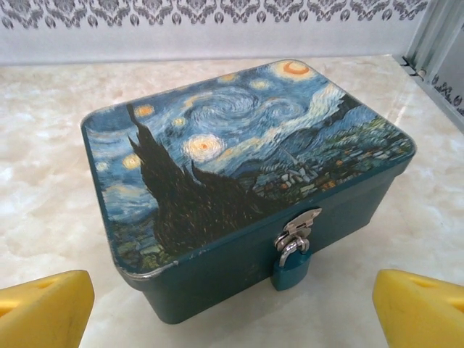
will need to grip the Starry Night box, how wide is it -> 6.8 in
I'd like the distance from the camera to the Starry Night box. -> 5.9 in
